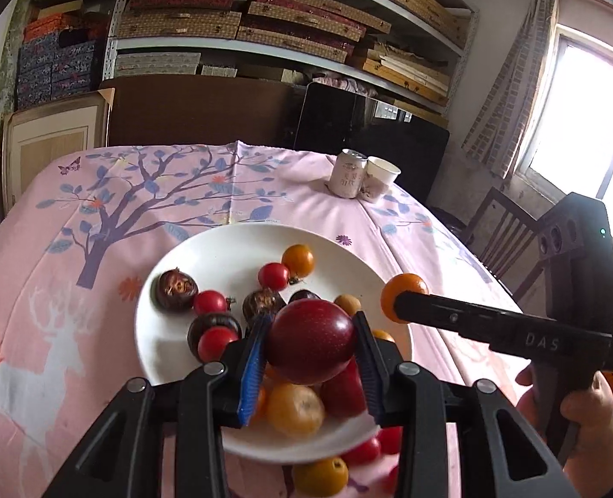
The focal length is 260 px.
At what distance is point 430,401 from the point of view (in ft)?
0.191

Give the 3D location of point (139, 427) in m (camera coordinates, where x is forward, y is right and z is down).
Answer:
(0.048, -0.045, 0.048)

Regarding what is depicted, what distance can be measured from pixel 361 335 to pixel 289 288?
190mm

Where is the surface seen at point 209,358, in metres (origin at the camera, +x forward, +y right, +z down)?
(0.161, -0.067, 0.075)

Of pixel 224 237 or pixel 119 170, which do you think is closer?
pixel 224 237

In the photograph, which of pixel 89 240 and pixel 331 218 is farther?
pixel 331 218

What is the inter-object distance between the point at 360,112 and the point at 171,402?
1.326m

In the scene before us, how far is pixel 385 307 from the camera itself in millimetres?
163

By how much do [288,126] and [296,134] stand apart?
2.94 inches

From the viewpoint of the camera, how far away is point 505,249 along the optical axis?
76.4 cm

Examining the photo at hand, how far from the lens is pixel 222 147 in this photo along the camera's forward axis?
56.3 cm

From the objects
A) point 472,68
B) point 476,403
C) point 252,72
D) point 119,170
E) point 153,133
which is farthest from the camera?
point 472,68

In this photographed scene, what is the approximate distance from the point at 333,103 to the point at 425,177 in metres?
0.778

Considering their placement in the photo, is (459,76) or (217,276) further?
(459,76)

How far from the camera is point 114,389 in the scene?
149 mm

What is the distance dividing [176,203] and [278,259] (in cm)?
19.8

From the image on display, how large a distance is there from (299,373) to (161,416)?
5.7 cm

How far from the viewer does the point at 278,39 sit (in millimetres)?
891

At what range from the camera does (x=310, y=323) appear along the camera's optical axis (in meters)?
0.100

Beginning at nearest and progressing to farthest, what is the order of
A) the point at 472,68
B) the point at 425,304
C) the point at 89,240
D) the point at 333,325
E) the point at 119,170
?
the point at 333,325 → the point at 425,304 → the point at 89,240 → the point at 119,170 → the point at 472,68

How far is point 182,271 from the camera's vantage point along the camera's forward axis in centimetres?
24.1

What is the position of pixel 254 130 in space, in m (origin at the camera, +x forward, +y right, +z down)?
(1.108, -0.238, -0.543)

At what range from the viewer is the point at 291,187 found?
500 millimetres
